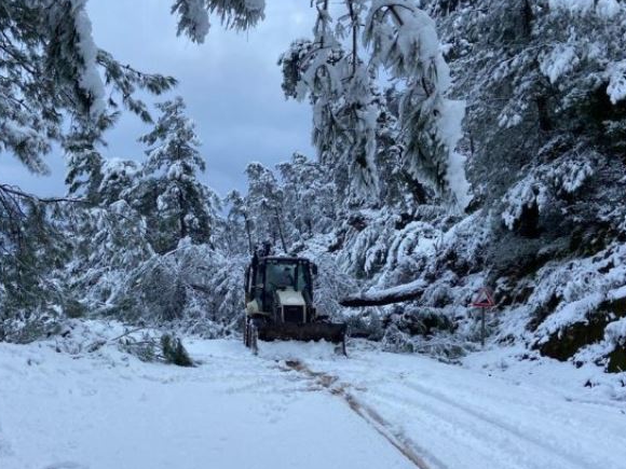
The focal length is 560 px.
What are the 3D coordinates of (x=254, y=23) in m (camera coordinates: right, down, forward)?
(-0.39, -1.41, 3.71)

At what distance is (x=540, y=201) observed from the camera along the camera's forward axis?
1224 cm

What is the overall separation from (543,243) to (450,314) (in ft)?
10.7

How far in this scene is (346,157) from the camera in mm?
4149

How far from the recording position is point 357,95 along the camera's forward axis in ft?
12.9

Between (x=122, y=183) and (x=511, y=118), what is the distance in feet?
60.7

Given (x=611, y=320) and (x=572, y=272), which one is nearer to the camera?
(x=611, y=320)

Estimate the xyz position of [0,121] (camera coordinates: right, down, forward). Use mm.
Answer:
(-3721, -1350, 6429)

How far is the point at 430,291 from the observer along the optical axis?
16.7 metres

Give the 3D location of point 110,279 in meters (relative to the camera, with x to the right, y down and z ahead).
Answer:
(-7.90, 1.77, 21.22)

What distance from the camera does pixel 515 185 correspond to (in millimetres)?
12826

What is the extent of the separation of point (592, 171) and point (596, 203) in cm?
125

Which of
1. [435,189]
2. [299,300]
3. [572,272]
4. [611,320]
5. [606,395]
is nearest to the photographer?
[435,189]

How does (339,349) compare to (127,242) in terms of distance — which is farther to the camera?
(339,349)

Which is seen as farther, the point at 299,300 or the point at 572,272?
the point at 299,300

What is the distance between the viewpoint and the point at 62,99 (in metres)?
6.70

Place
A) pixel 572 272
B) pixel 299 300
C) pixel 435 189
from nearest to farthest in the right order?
pixel 435 189 → pixel 572 272 → pixel 299 300

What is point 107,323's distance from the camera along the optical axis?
1240 centimetres

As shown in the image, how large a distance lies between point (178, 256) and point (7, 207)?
46.7ft

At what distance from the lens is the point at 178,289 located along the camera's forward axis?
20391 millimetres

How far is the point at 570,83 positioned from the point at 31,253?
11.0 metres

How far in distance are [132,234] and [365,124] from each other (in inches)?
221

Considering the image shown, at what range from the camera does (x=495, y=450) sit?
5.42 m
